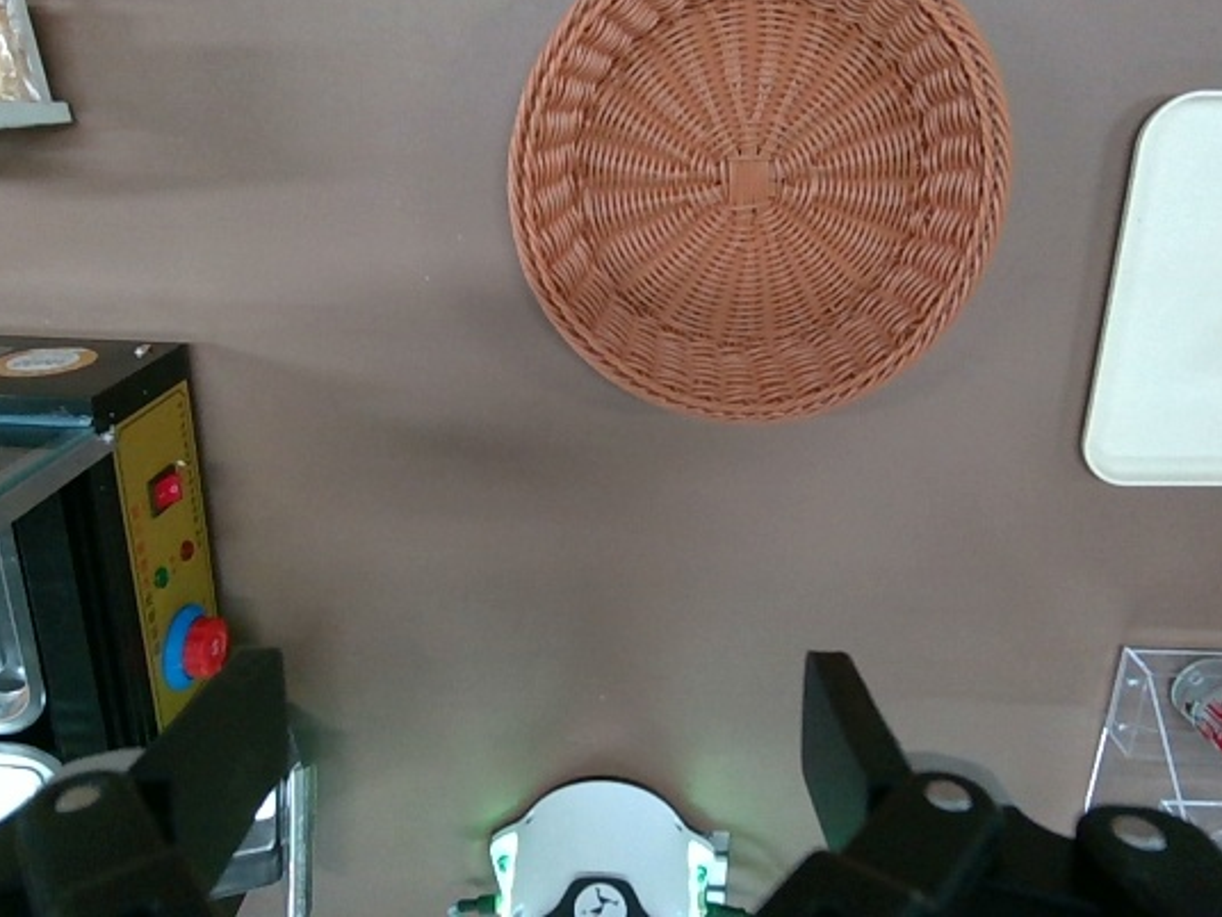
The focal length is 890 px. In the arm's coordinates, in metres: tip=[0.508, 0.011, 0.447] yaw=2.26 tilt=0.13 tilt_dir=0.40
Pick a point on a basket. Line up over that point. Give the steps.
Basket: at (760, 163)
Spot straight below the gripper: (619, 269)
Gap right in the picture ≈ 0.090 m
Gap up in the picture ≈ 0.066 m
Picture right, in the arm's axes = (cos(yaw), sin(yaw)) = (cos(2.26), sin(2.26)) = (-0.636, 0.772)
Picture up, in the arm's axes = (-sin(yaw), cos(yaw)) = (-0.772, -0.636)
Move = gap right · picture right + gap up · picture up = 0.090 · (-0.636, 0.772) + 0.066 · (-0.772, -0.636) = (-0.108, 0.028) m
New position = tip + move = (0.508, 0.011) + (-0.108, 0.028) = (0.400, 0.039) m
Length of the move = √((-0.108)² + 0.028²) = 0.112 m
Lined up before the move (within 0.02 m)? 0.112 ≥ 0.02, so no
